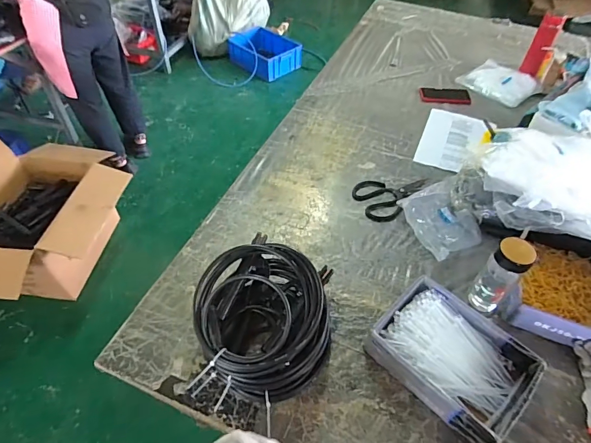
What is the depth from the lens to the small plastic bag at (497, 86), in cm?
141.8
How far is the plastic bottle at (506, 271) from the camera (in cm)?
76.2
